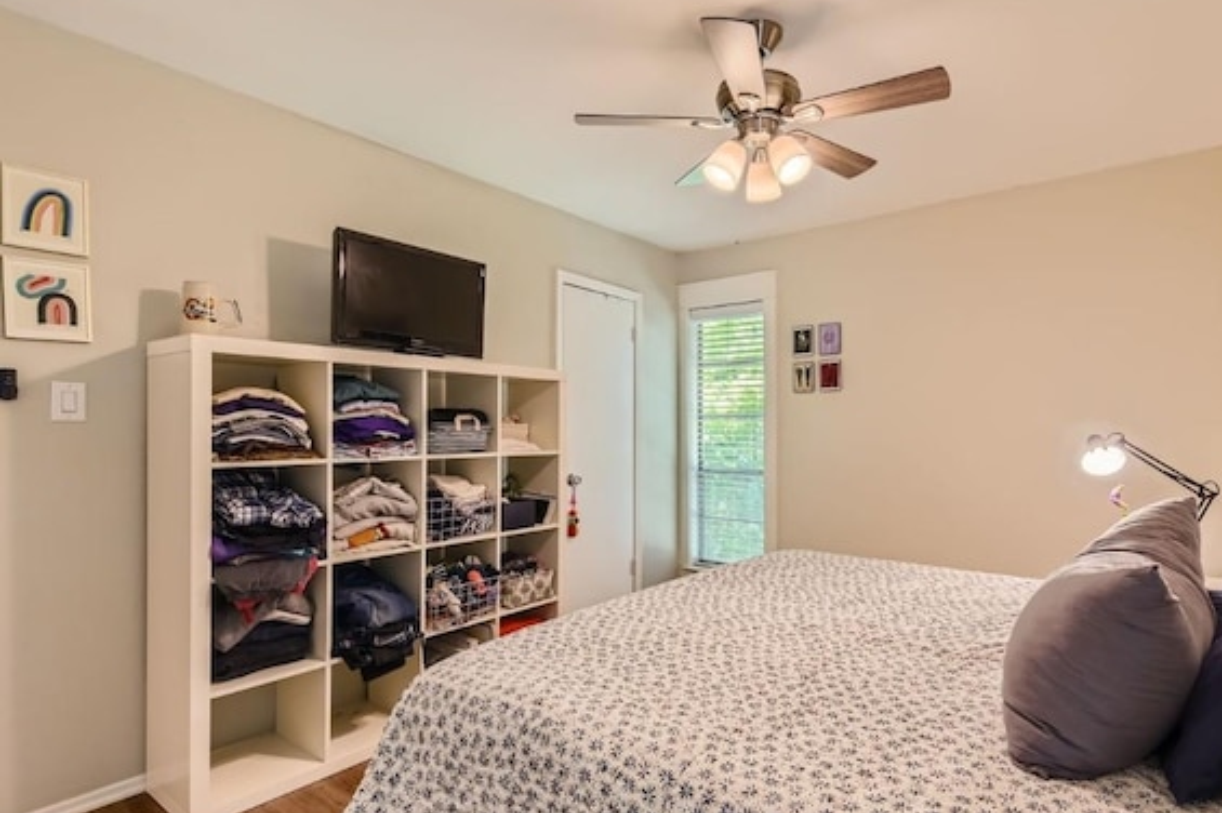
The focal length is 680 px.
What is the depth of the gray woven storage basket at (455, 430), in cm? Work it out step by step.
Edge pixels: (427, 430), (492, 430)
Physical span ~ 27.8 cm
Apparent span = 492 - 427 = 65 px
Distance from the camera = focal length * physical span / apparent span = 680 * 27.8 / 65 = 290.8 cm
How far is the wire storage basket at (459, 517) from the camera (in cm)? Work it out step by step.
Edge pixels: (426, 515), (495, 515)
Physical span ~ 29.1 cm
Apparent span = 495 - 426 = 69 px
Distance from the camera = focal length * physical span / apparent span = 680 * 29.1 / 69 = 286.8 cm
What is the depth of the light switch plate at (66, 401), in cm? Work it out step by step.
Edge pixels: (67, 380), (67, 422)
Physical span ~ 13.2 cm
Apparent span = 422 - 380 = 42 px
Distance from the camera = focal length * physical span / apparent span = 680 * 13.2 / 42 = 213.7 cm
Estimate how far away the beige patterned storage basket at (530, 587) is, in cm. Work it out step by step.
Edge pixels: (499, 584), (555, 584)
Physical span ~ 26.1 cm
Apparent span = 555 - 499 = 56 px
Distance from the camera = focal length * physical span / apparent span = 680 * 26.1 / 56 = 316.9 cm
